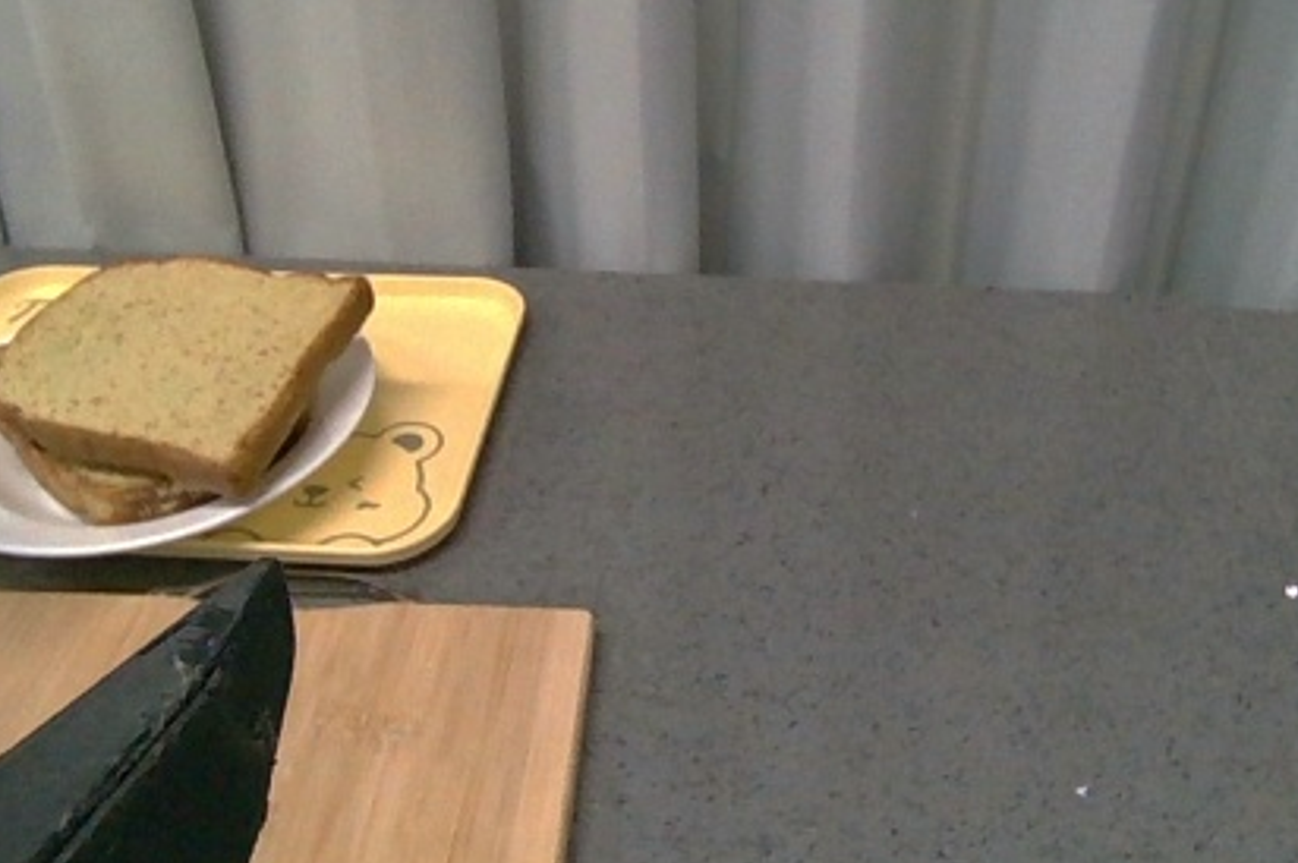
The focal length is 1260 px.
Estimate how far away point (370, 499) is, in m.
0.544
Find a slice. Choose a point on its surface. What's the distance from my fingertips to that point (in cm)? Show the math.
Where the fingertips would meet: pixel (777, 593), depth ≈ 10.0 cm
Slice: pixel (162, 366), depth ≈ 51.5 cm
Forward = object depth - fingertip depth = 51.5 - 10.0 = 41.5 cm
Right of the fingertips ≈ -22.0 cm
Down from the fingertips ≈ 0.0 cm
Straight-line distance = √(forward² + right² + down²) = √(41.5² + (-22.0)² + 0.0²) = 47.0 cm
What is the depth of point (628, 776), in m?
0.426
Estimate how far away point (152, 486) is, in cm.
50.8
